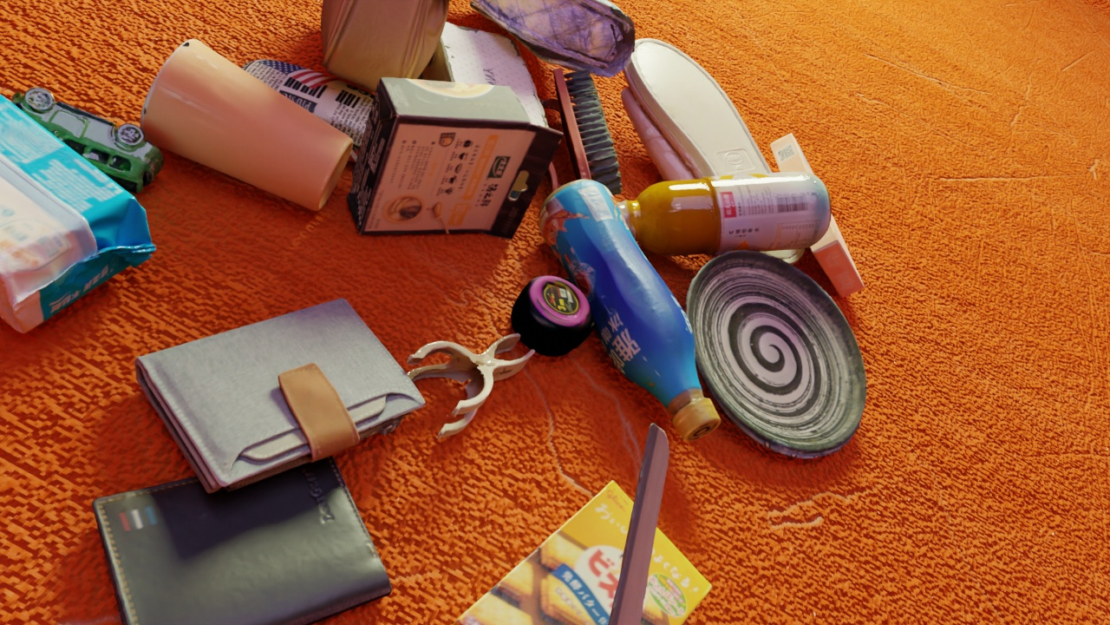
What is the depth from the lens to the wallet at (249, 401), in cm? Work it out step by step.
Opposite edges: (168, 431), (389, 352)
True span across the view ≈ 13.4 cm
Apparent span = √((389 − 168)² + (431 − 352)²) = 235 px
Focal length ≈ 800 px
Depth = focal length × true span ÷ apparent span = 800 × 13.4 ÷ 235 = 45.6 cm
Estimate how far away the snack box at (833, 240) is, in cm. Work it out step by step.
Opposite edges: (779, 138), (850, 294)
True span across the view ≈ 16.9 cm
Apparent span = √((850 − 779)² + (294 − 138)²) = 171 px
Depth = focal length × true span ÷ apparent span = 800 × 16.9 ÷ 171 = 79.1 cm
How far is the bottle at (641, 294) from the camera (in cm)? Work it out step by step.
Opposite edges: (565, 183), (703, 435)
True span across the view ≈ 21.6 cm
Apparent span = √((703 − 565)² + (435 − 183)²) = 287 px
Depth = focal length × true span ÷ apparent span = 800 × 21.6 ÷ 287 = 60.2 cm
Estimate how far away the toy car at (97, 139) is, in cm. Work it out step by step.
Opposite edges: (29, 88), (152, 180)
True span across the view ≈ 9.8 cm
Apparent span = √((152 − 29)² + (180 − 88)²) = 154 px
Depth = focal length × true span ÷ apparent span = 800 × 9.8 ÷ 154 = 50.9 cm
